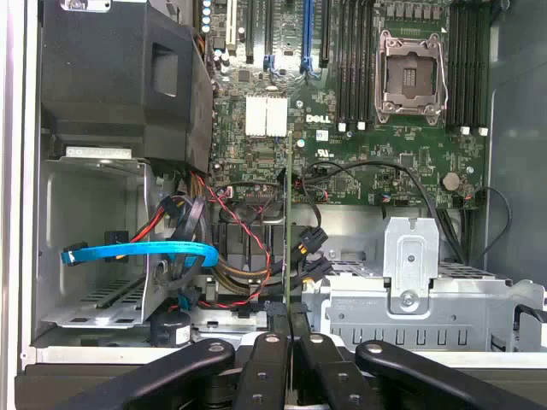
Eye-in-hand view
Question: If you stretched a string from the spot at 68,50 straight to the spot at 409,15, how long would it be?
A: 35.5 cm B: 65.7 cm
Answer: A: 35.5 cm

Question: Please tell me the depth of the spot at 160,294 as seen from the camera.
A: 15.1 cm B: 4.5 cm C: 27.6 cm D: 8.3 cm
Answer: C: 27.6 cm

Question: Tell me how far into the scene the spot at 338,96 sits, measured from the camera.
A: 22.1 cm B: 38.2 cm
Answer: B: 38.2 cm

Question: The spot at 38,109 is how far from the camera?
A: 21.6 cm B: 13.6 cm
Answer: A: 21.6 cm

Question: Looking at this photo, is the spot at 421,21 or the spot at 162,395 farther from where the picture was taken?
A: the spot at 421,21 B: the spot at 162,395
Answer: A: the spot at 421,21

